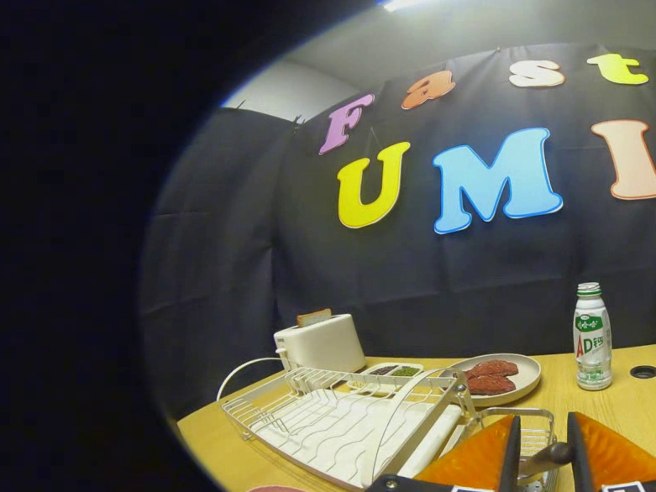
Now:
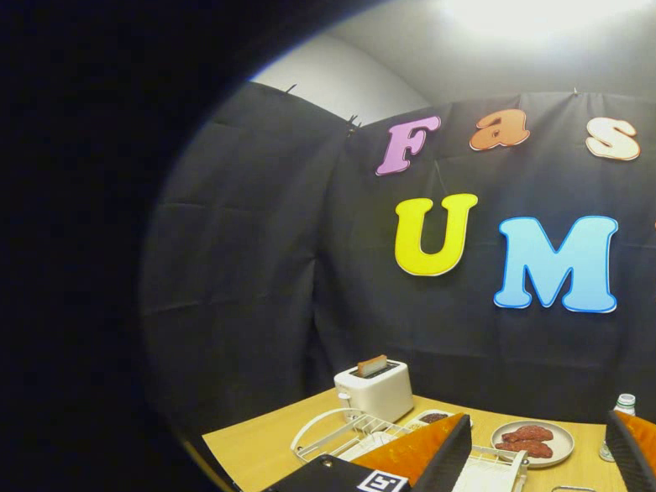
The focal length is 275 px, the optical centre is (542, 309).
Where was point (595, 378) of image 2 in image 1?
[559, 290]
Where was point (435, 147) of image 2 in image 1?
[370, 117]
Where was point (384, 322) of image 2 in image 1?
[334, 284]
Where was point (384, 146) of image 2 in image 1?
[325, 130]
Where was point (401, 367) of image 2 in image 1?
[344, 316]
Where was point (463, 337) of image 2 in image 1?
[408, 277]
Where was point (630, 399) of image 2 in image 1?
[592, 284]
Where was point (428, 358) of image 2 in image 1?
[379, 310]
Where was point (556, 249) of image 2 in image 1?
[490, 165]
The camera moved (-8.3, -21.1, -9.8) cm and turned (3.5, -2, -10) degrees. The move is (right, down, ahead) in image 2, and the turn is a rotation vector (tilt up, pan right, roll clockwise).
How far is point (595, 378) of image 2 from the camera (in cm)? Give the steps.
Same point in image 1: (559, 290)
Lens distortion: too large to triangulate
Estimated depth ~ 75.0 cm
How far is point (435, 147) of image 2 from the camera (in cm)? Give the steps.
Same point in image 1: (370, 117)
Lens distortion: too large to triangulate
Estimated depth ~ 78.7 cm
